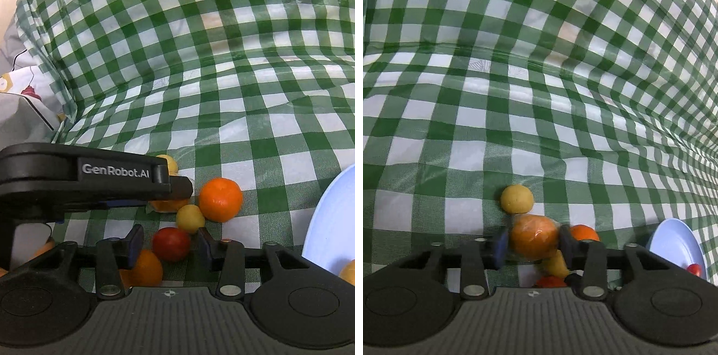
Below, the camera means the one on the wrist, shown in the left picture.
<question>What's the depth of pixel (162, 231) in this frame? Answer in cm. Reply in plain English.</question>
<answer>The camera is 15.6 centimetres from pixel (162, 231).</answer>
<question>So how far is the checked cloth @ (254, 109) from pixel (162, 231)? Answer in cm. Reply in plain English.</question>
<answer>Roughly 18.6 centimetres.</answer>
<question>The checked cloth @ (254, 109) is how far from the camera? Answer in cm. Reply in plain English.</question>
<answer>That's 23.5 centimetres.</answer>
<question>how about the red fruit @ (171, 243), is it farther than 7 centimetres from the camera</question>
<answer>yes</answer>
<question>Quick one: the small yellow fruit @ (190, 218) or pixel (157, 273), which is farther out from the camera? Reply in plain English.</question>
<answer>I think the small yellow fruit @ (190, 218).</answer>
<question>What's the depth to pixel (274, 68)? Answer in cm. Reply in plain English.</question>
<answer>Maybe 25.7 centimetres.</answer>
